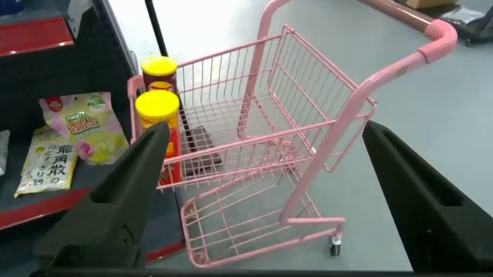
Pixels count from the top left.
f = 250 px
Is the yellow lid at pixel x=159, y=65 more than 5.8 inches wide, edge to edge?
Options: Yes | No
No
What distance separates the yellow lid at pixel x=159, y=65 from the cart at pixel x=256, y=221?
Options: 32 inches | 55 inches
32 inches
